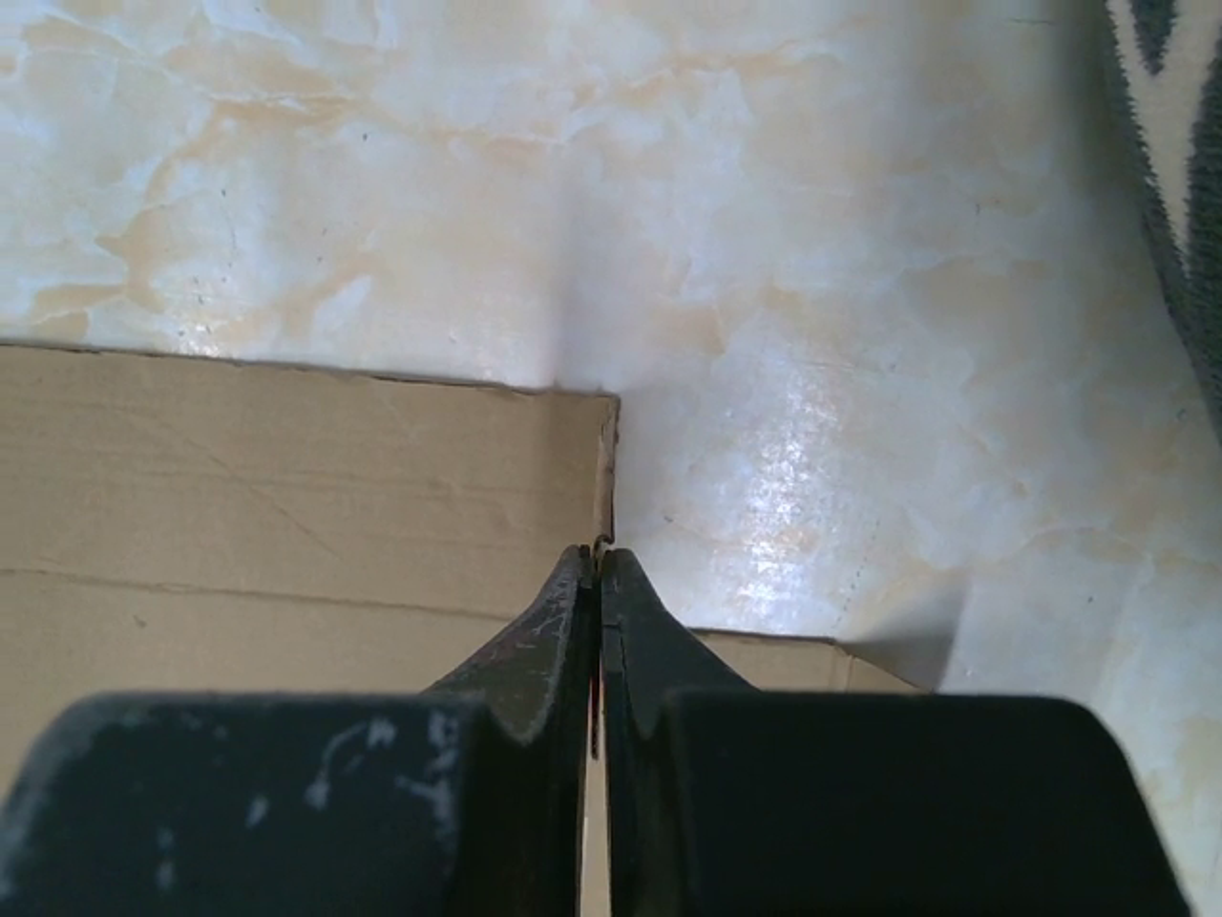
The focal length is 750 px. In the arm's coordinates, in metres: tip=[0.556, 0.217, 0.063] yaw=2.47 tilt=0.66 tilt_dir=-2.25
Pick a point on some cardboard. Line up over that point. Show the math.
Cardboard: pixel (222, 526)
Spot straight below the gripper: (593, 514)
Gap right in the image ≈ -0.092 m
Gap up in the image ≈ -0.004 m
Image right, in the arm's axes = (cos(yaw), sin(yaw)) = (cos(2.47), sin(2.47)) = (-0.783, 0.622)
Image up, in the arm's axes = (-sin(yaw), cos(yaw)) = (-0.622, -0.783)
Move = gap right × image right + gap up × image up = -0.092 × (-0.783, 0.622) + (-0.004) × (-0.622, -0.783) = (0.075, -0.054) m
New position = tip + move = (0.556, 0.217) + (0.075, -0.054) = (0.631, 0.163) m
Length of the move = √(0.075² + (-0.054)²) = 0.092 m
Lined up to begin with (within 0.02 m)? 0.092 ≥ 0.02, so no
